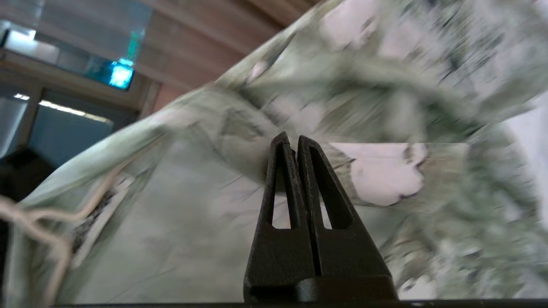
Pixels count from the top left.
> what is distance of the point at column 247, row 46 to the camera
roughly 1.61 m
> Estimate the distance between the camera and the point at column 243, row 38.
roughly 1.60 m
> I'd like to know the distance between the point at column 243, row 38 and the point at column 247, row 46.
roughly 0.05 m
